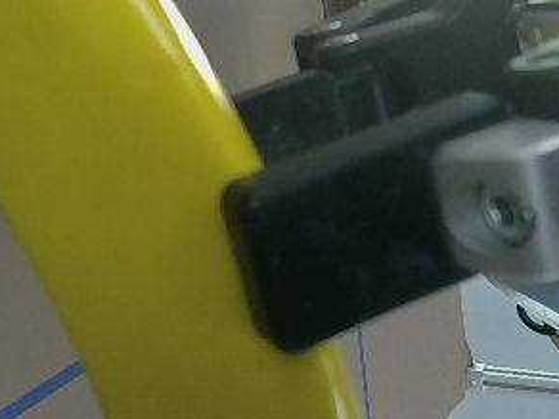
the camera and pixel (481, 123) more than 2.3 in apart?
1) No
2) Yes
2
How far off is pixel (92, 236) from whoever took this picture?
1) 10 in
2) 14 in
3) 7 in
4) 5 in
4
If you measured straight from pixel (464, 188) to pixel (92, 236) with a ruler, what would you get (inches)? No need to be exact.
2 in
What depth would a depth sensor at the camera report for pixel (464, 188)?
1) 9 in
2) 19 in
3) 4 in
3
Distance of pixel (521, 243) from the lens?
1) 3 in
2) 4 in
2
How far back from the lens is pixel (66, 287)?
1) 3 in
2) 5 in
2
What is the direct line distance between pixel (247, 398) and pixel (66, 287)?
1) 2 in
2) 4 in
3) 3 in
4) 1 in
4
